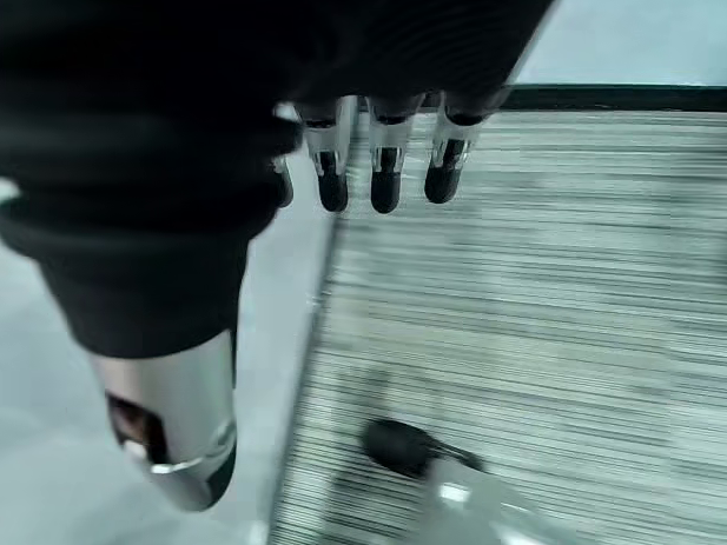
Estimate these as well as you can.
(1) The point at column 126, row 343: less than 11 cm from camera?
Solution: Yep
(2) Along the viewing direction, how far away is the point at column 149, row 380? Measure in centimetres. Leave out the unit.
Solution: 6.8
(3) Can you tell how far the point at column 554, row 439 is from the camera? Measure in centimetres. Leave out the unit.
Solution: 52.9
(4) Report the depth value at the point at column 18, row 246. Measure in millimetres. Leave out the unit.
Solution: 50
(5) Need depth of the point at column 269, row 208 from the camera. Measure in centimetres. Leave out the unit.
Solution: 6.9
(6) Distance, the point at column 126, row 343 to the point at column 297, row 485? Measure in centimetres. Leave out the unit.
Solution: 59.2
